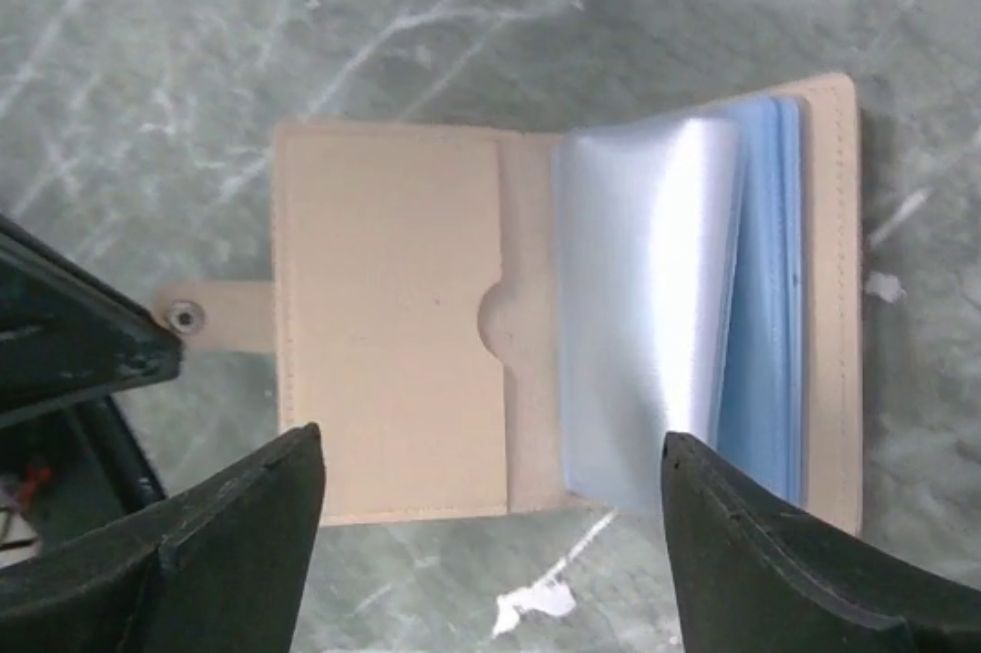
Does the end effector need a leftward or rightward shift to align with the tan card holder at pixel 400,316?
left
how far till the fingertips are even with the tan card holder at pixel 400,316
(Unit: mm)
about 56 mm
